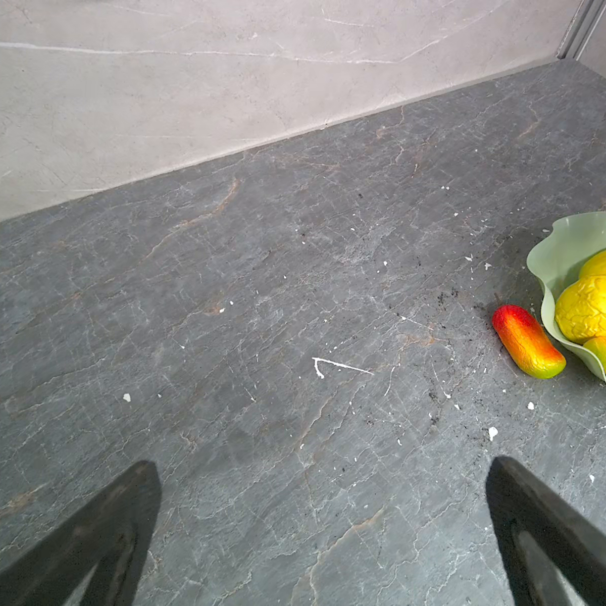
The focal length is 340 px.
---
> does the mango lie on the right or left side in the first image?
right
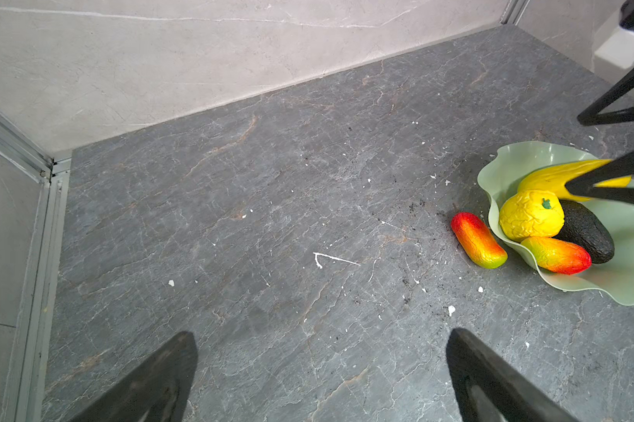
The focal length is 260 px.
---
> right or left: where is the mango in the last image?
right
